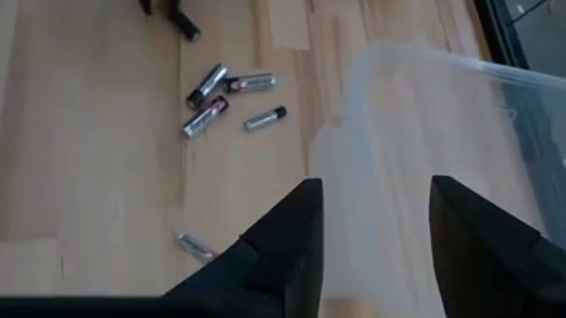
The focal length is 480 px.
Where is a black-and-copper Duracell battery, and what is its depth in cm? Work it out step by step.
Pixel: (215, 77)
Endpoints: (189, 106), (225, 66)
Apparent span = √((225 − 189)² + (106 − 66)²) = 54 px
Physical span ≈ 5.2 cm
Depth = focal length × physical span ÷ apparent span = 480 × 5.2 ÷ 54 = 46.2 cm
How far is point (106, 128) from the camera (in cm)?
39.5
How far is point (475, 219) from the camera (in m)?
0.081
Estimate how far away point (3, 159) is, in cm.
35.8
